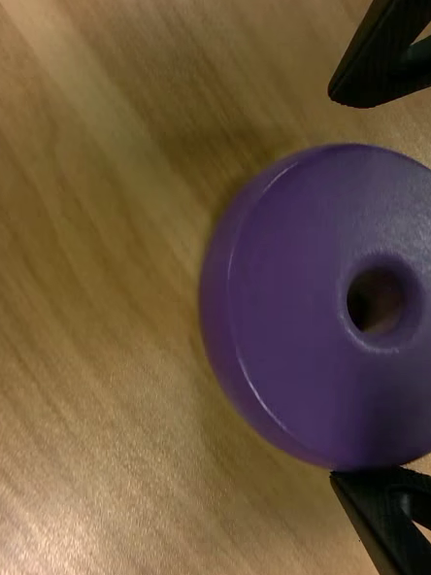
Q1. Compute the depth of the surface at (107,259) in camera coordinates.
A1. approximately 9.0 cm

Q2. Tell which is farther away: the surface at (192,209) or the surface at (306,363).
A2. the surface at (192,209)

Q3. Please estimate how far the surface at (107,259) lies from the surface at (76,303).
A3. approximately 1.2 cm

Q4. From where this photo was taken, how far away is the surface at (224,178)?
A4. approximately 10.0 cm

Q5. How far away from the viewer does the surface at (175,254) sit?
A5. approximately 9.4 cm

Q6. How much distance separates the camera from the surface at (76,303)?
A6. approximately 8.7 cm

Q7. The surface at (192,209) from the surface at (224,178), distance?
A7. approximately 1.3 cm

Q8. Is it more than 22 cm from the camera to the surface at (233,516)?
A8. no

